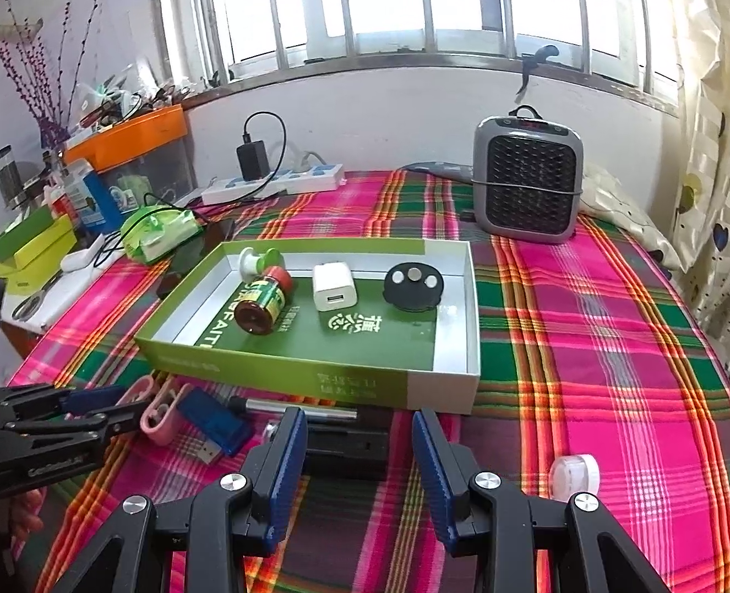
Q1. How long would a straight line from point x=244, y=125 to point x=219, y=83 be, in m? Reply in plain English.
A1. The distance of point x=244, y=125 from point x=219, y=83 is about 0.122 m.

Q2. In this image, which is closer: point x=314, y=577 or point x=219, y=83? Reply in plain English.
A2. Between point x=219, y=83 and point x=314, y=577, the nearer to the camera turns out to be point x=314, y=577.

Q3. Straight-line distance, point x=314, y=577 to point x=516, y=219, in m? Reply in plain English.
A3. Between point x=314, y=577 and point x=516, y=219, the distance is 0.349 m.

